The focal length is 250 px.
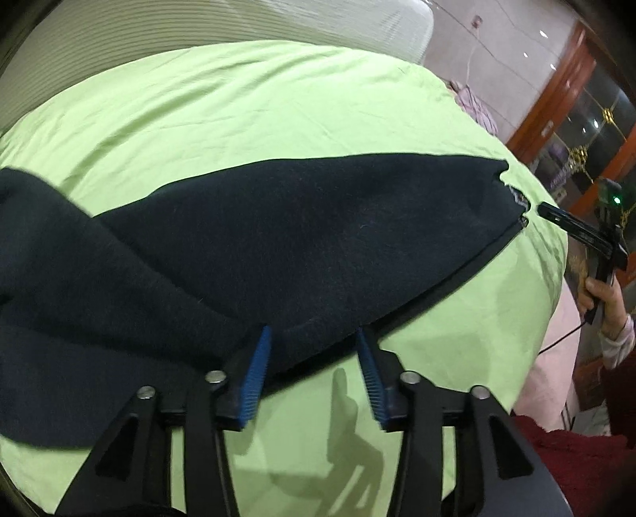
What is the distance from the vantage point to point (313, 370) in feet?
0.485

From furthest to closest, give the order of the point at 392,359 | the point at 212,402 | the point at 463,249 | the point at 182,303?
the point at 463,249 > the point at 182,303 > the point at 392,359 > the point at 212,402

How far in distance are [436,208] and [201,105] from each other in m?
0.293

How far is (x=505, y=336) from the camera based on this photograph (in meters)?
0.182

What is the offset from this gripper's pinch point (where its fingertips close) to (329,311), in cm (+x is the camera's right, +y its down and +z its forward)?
(1.0, -1.0, 0.9)

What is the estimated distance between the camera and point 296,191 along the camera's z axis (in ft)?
0.502

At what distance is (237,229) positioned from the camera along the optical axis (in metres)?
0.143

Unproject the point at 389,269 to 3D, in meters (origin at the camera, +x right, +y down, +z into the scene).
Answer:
(0.051, 0.001, 0.159)

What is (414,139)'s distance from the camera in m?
0.278

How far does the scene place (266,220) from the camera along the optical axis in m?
0.148

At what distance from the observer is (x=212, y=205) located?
0.143 m

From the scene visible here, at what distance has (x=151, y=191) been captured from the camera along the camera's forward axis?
0.577 ft

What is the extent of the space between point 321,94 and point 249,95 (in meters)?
0.101

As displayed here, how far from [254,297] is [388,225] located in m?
0.106

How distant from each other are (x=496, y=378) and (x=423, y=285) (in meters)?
0.124

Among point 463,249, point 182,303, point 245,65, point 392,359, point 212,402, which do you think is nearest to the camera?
point 212,402

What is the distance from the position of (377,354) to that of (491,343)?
0.551 feet

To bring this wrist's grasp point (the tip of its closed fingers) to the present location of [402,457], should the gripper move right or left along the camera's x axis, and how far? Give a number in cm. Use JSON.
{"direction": "right", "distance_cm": 2.3}

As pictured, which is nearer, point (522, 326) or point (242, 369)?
point (242, 369)

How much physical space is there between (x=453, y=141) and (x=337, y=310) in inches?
14.92

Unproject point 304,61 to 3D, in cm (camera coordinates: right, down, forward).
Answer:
(-1.5, -36.2, 32.4)

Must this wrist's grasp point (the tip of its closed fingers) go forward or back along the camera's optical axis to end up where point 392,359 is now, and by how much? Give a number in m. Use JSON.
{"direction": "back", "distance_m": 0.045}

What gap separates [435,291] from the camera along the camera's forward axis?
178 millimetres

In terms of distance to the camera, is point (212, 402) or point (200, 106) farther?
point (200, 106)

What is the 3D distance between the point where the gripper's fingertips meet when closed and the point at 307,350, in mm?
11

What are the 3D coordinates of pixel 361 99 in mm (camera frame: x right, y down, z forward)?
(69, -243, 294)

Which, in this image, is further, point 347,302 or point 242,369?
point 347,302
